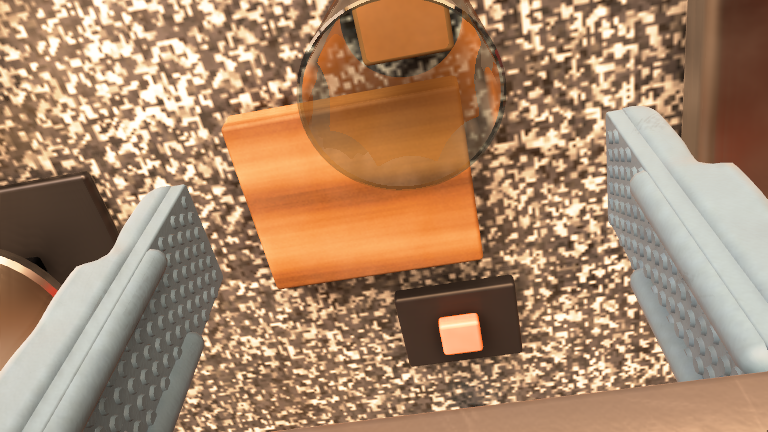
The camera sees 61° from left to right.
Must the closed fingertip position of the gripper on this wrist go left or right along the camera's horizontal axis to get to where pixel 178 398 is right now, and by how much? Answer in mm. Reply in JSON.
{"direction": "left", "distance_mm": 43}

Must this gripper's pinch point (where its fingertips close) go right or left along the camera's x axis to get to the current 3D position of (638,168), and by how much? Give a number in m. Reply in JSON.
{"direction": "right", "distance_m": 0.044}

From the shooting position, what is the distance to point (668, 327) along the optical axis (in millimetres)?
115

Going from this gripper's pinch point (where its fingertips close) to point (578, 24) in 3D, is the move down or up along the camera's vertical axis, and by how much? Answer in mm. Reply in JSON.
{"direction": "up", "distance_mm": 111}

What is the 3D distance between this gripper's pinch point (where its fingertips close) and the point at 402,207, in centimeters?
28.0

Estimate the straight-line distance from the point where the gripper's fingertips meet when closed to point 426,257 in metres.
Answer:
0.304

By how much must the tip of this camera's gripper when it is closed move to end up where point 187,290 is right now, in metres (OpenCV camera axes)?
(-0.046, 0.020, -0.011)

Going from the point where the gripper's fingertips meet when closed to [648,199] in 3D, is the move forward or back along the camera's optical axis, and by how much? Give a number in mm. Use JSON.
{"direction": "back", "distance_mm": 42}

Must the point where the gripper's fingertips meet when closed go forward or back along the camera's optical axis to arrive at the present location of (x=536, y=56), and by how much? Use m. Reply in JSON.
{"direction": "forward", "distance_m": 0.247}

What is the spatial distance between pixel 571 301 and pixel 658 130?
39.2cm

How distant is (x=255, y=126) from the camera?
1.329 ft

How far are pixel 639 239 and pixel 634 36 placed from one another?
0.304m

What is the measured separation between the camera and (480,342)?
48.8 cm

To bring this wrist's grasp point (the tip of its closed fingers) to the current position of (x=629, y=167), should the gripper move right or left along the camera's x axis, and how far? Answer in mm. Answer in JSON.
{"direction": "right", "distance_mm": 45}

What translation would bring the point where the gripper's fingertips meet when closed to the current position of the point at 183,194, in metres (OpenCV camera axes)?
(-0.049, -0.001, -0.004)

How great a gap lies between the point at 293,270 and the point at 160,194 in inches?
12.53

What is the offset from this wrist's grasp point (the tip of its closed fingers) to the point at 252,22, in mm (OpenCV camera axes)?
(-83, -113, 240)

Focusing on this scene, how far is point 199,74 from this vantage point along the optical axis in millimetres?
411

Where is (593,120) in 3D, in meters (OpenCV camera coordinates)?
(0.135, -0.062, 0.422)

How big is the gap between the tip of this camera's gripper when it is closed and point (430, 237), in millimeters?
294
